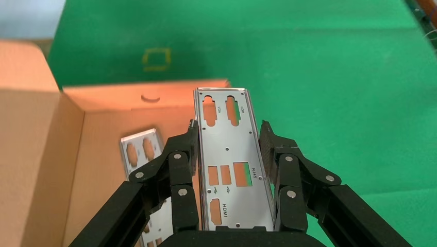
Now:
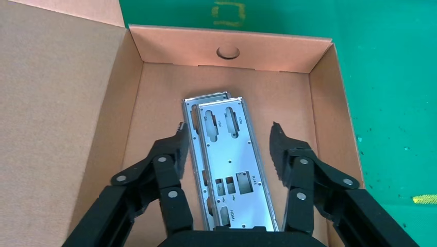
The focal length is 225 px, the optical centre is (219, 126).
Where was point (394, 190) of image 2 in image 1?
hidden
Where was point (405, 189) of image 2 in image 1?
hidden
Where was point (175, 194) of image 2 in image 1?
on the gripper
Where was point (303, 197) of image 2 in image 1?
on the gripper
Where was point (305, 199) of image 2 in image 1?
on the gripper
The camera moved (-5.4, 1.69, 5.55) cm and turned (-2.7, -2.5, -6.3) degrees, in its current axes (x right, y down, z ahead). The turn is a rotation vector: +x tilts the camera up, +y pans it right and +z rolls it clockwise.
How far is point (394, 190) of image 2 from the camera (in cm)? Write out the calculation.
Same point in image 1: hidden, so can't triangulate
Depth ~ 23.8 cm
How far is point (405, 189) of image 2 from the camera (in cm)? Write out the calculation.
Same point in image 1: hidden, so can't triangulate
Depth ~ 23.9 cm
